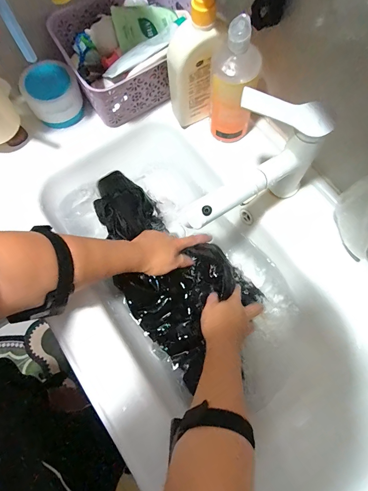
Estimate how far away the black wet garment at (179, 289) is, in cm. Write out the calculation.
Opposite edges: (113, 171), (192, 394)
Physical size ≈ 40.1 cm
Apparent size = √((192 − 113)² + (394 − 171)²) = 237 px
Focal length ≈ 300 px
Depth = focal length × physical size ÷ apparent size = 300 × 40.1 ÷ 237 = 50.8 cm
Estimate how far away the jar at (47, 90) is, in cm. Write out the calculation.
Opposite edges: (51, 60), (51, 127)
Physical size ≈ 11.6 cm
Apparent size = 127 − 60 = 67 px
Depth = focal length × physical size ÷ apparent size = 300 × 11.6 ÷ 67 = 51.9 cm
